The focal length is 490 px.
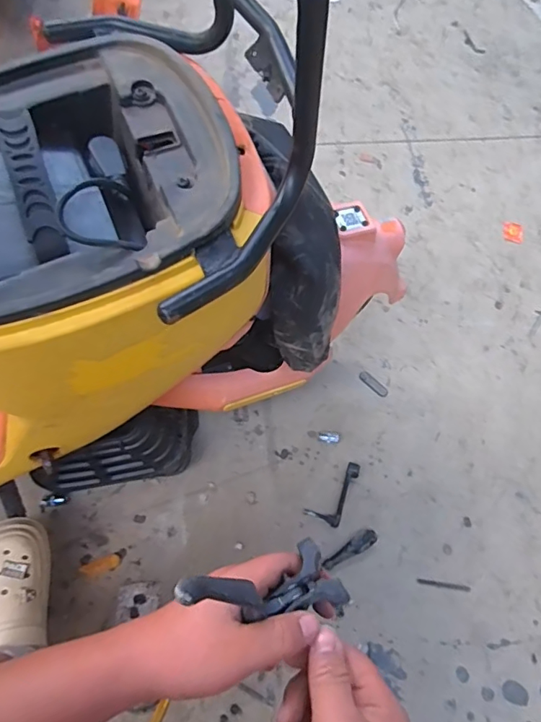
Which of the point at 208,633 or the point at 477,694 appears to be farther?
the point at 477,694

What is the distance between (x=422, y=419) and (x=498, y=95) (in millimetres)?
1206

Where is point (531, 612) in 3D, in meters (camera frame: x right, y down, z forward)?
(0.458, 0.441, 0.861)

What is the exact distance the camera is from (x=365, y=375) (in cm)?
106.4

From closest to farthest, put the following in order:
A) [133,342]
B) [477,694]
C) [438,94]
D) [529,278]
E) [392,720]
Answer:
[392,720] → [133,342] → [477,694] → [529,278] → [438,94]

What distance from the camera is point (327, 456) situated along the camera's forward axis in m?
0.967

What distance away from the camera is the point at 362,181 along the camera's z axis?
1345 mm

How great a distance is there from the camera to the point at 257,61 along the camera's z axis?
1.441 feet

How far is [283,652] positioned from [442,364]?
886 mm

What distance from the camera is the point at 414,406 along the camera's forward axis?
1.028 metres

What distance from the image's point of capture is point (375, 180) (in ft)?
4.432

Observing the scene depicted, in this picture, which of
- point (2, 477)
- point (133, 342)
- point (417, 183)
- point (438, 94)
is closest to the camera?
point (133, 342)

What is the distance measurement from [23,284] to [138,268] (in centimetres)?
9.2

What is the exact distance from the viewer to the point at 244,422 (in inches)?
38.95

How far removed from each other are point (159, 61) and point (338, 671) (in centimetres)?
52.0

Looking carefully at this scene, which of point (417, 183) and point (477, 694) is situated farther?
point (417, 183)

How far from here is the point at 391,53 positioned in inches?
65.15

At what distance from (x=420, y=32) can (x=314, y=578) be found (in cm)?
195.1

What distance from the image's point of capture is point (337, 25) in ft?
5.437

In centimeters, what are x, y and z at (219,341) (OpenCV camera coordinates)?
(-5.7, -2.1, 55.4)

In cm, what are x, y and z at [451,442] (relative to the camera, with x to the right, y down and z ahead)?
(36.8, 16.5, 99.8)

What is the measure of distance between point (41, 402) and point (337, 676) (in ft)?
1.219

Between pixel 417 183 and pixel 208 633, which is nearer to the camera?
pixel 208 633
